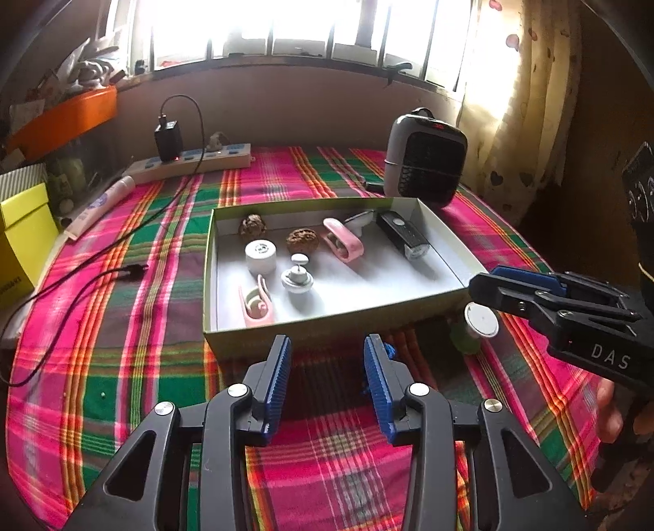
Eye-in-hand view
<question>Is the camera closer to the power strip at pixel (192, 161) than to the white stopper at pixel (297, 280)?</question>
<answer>no</answer>
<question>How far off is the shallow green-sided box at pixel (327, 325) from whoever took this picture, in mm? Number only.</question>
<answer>157</answer>
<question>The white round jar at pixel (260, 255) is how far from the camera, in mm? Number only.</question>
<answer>205</answer>
